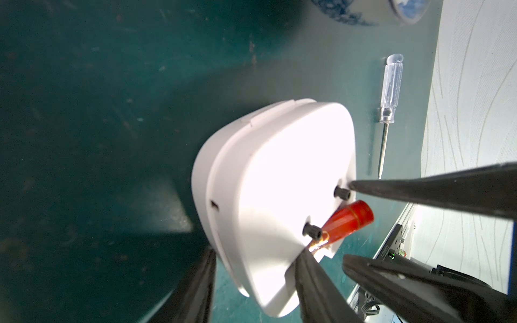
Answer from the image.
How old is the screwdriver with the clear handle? The photo doesn't show how old the screwdriver is, so I can't tell.
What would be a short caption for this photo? Working on a white plastic device
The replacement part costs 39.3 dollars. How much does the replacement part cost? 39.3 dollars
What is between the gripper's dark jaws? A small red piece is between the jaws, up against the white plastic object.
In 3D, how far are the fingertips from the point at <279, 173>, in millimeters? 51 millimeters.
